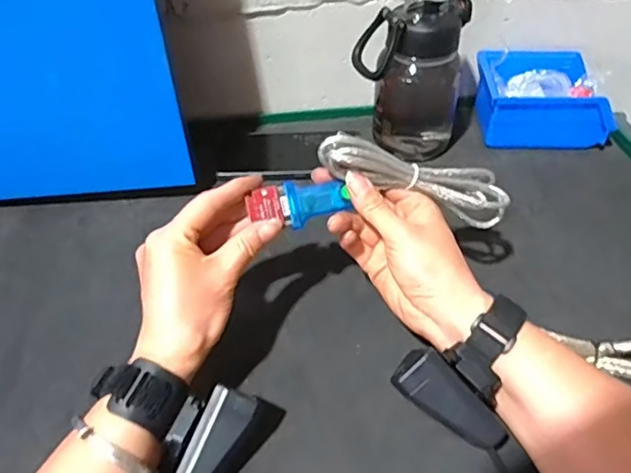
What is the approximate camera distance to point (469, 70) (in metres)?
0.67

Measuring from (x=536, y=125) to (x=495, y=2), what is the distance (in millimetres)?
150

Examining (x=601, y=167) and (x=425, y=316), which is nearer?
(x=425, y=316)

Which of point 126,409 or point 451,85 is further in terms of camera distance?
point 451,85

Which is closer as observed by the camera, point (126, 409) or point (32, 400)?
point (126, 409)

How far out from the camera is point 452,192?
40.3 cm

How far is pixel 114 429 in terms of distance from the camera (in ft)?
1.04

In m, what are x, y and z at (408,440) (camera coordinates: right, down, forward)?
(0.063, 0.139, 0.374)

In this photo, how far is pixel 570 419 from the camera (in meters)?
0.33

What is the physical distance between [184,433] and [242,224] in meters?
0.14

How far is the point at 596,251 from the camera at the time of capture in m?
0.50

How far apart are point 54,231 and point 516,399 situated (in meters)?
0.45

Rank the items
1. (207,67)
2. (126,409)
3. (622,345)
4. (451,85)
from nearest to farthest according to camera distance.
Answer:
1. (126,409)
2. (622,345)
3. (451,85)
4. (207,67)

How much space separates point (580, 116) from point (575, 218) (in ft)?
0.42

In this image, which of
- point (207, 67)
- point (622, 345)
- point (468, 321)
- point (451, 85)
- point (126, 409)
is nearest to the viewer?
point (126, 409)

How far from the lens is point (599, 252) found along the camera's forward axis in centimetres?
50.3

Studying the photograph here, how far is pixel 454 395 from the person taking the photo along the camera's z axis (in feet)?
1.10

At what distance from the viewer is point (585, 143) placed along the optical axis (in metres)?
0.61

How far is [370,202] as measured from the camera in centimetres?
38.8

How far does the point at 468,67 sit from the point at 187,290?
48.2 cm

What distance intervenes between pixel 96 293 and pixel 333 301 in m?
0.21

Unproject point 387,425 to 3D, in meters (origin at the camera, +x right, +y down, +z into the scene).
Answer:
(0.050, 0.132, 0.382)

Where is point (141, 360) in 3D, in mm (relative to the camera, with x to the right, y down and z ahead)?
(-107, 76, 339)
